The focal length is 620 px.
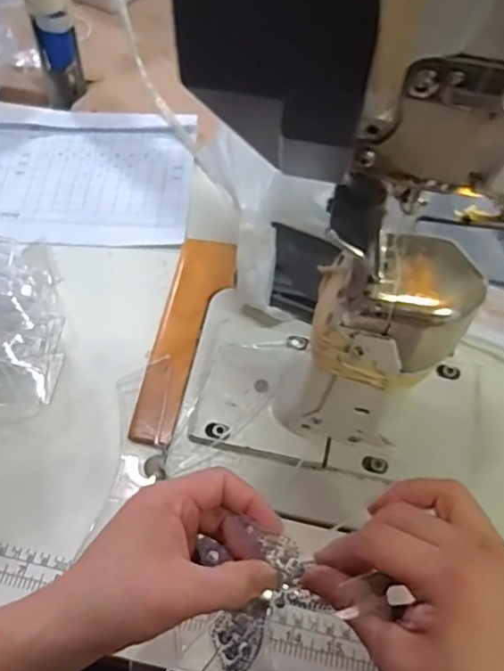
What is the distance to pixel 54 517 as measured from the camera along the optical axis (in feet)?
1.365

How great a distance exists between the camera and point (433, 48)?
0.578ft

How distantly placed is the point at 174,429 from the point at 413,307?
0.712ft

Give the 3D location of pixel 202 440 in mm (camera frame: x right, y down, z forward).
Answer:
(-36, 77, 447)

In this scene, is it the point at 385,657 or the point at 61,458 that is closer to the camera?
the point at 385,657

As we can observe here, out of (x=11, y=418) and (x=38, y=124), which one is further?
(x=38, y=124)

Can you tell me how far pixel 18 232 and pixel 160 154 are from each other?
0.171 m

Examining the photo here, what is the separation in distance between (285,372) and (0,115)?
1.428 feet

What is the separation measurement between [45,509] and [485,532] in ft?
0.927

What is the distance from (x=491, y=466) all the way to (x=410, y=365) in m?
0.195

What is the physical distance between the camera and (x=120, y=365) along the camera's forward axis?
0.491 m

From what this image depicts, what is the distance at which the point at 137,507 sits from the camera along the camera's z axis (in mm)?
309

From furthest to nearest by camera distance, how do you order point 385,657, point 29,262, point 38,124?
1. point 38,124
2. point 29,262
3. point 385,657

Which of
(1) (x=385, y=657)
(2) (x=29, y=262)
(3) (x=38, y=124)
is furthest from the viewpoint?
(3) (x=38, y=124)

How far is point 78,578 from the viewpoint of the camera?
29.0cm

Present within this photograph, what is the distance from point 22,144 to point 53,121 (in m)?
0.042

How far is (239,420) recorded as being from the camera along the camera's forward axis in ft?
1.482

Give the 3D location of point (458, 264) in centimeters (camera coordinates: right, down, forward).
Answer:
(10.1, -3.4, 32.1)

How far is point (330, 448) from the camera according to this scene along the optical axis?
0.443 m

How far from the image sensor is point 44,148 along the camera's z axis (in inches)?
25.68

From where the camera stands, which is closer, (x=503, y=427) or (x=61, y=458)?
(x=61, y=458)

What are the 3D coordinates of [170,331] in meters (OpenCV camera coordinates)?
(-0.067, -0.003, 0.505)

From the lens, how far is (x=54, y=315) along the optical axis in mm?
517
